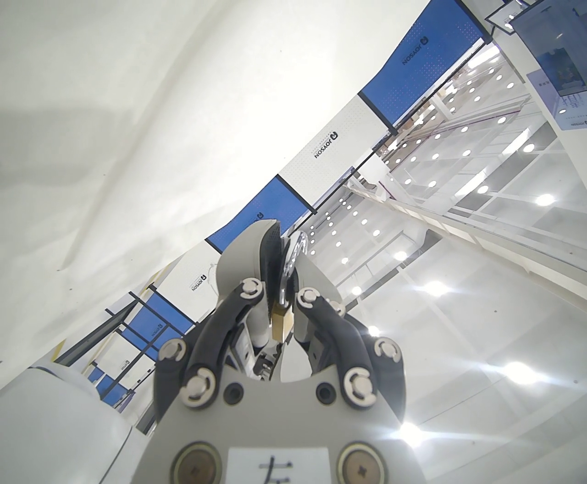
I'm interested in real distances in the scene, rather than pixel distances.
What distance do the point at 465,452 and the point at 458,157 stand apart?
31.118 ft

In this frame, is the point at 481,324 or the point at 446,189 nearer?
the point at 481,324

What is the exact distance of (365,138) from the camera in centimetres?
284.1

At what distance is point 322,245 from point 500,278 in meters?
7.392

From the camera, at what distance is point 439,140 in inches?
378.34

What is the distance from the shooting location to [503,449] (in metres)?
4.027

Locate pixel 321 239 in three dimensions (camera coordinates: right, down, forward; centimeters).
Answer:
(197.0, -24.2, 1195.1)

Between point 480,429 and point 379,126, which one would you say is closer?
point 379,126

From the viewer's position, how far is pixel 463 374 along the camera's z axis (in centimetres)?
536.0

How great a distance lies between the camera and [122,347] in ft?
18.918

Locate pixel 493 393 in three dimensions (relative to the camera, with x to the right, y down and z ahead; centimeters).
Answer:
(492.5, 355.4, 469.8)

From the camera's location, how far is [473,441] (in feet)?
14.923

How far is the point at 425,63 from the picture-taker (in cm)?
246.3

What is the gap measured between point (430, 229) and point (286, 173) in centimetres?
743.9

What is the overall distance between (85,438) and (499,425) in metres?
7.546

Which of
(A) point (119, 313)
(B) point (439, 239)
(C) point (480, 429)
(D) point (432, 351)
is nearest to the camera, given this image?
(A) point (119, 313)

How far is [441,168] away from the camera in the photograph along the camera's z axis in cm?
885.7

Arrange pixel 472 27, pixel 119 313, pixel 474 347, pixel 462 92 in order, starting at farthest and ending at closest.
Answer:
1. pixel 462 92
2. pixel 474 347
3. pixel 472 27
4. pixel 119 313

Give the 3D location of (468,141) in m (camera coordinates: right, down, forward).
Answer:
(7.240, -4.003, 8.186)

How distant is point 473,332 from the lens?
558.5 cm

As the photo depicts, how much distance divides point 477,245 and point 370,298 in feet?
13.097

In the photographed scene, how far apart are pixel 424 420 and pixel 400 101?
24.581 ft

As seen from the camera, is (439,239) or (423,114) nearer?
(439,239)
